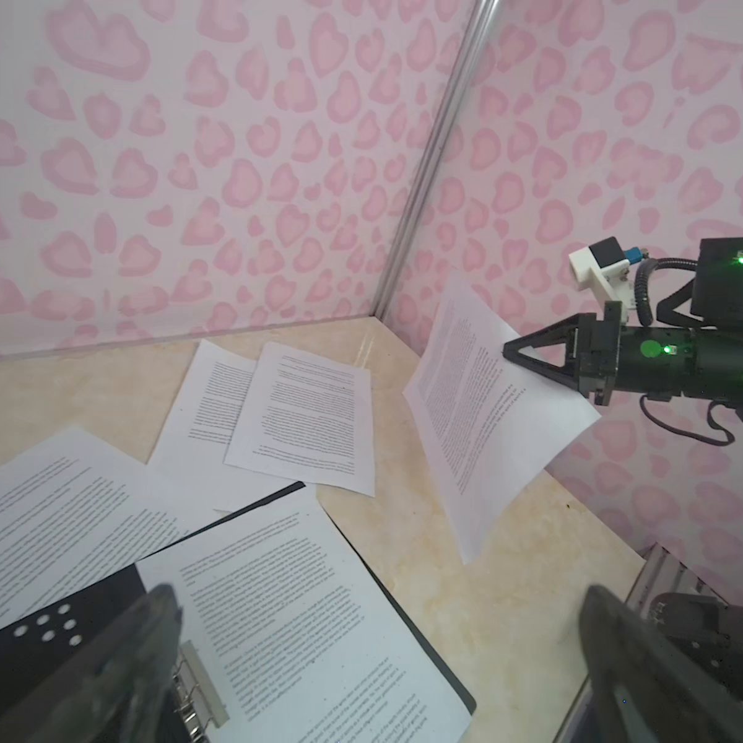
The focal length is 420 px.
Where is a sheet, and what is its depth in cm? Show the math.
Position in the image: (306, 421)
Opposite edges: (244, 401), (373, 434)
Size in the image = √((373 − 244)² + (434 − 401)²) = 133 px
Physical size ≈ 20.9 cm
Distance from the camera = focal length × physical size / size in the image = 420 × 20.9 / 133 = 66.0 cm
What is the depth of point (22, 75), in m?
0.449
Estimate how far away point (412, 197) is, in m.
0.925
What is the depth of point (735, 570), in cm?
65.1
